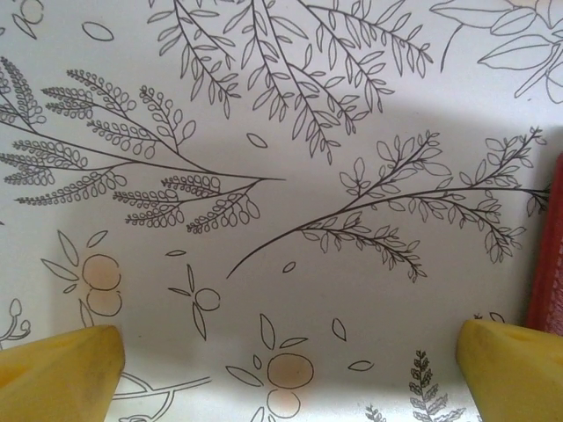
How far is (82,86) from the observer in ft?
0.282

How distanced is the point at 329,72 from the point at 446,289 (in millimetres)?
65

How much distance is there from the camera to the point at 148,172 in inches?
3.48

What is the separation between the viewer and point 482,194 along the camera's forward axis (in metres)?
0.088

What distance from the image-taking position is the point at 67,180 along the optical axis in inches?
3.50

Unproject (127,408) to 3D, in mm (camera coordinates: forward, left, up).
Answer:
(97, 45, -56)

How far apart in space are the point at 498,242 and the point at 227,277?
7.2 cm

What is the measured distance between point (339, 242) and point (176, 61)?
6.2 cm

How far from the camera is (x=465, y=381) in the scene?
3.73 inches

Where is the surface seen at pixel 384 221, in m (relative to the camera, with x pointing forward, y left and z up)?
(0.089, -0.026, -0.003)

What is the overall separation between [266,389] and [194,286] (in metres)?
0.036

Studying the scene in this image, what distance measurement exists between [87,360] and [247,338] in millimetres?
39

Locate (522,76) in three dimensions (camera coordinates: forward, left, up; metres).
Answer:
(0.084, -0.059, 0.034)

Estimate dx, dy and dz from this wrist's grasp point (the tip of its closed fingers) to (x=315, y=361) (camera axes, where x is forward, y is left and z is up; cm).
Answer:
(0.1, -0.7, -0.7)

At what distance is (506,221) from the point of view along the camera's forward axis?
0.292 feet

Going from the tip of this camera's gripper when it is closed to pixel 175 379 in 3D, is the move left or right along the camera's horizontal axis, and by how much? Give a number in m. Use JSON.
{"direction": "left", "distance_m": 0.032}

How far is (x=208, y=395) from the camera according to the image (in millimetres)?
96

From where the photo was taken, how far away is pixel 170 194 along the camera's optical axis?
0.292 ft

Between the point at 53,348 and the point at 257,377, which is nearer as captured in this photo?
the point at 53,348

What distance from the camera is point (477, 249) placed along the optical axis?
0.090 m

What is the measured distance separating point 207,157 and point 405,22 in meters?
0.059

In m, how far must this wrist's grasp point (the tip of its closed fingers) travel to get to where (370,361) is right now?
0.023

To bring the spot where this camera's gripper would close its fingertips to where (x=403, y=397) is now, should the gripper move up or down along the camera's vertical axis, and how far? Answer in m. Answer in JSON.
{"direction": "down", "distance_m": 0.018}
